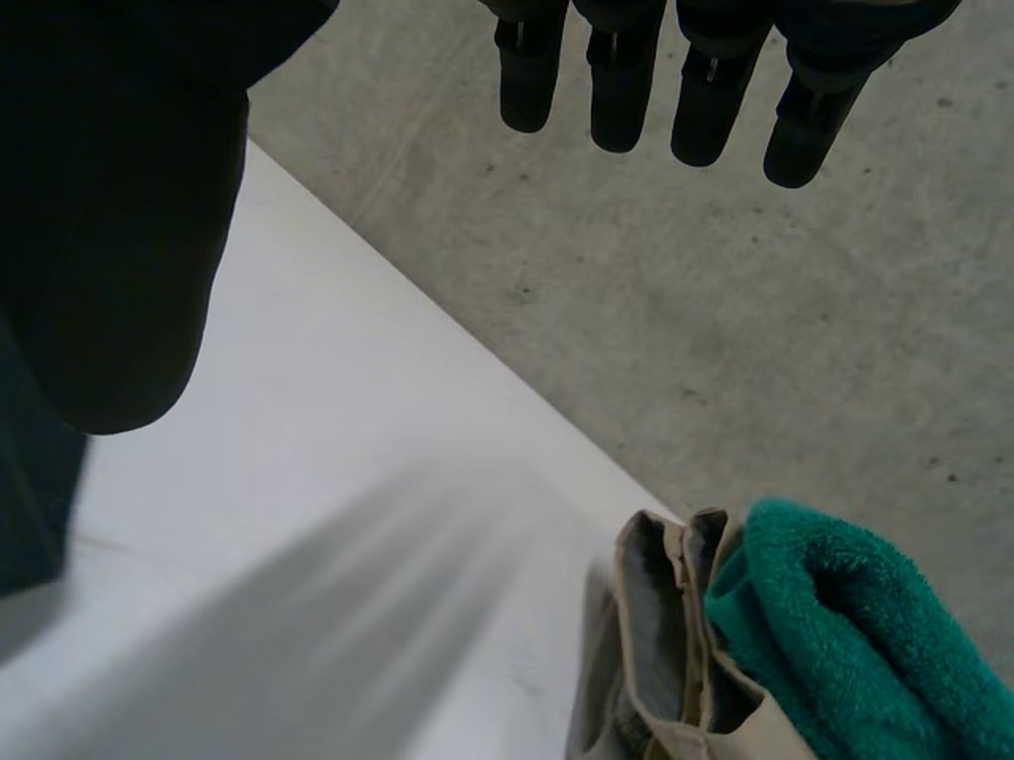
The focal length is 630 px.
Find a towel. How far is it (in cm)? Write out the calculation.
Pixel: (826, 613)
Endpoints: (788, 714), (931, 591)
Size in pixels = sqrt((931 - 788)^2 + (714 - 591)^2) = 189 px
Actual size ≈ 6.6 cm
Distance from the camera = focal length * actual size / size in pixels = 630 * 6.6 / 189 = 22.0 cm
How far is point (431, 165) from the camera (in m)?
0.69
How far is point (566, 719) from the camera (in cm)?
30.4
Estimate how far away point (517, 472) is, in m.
0.49
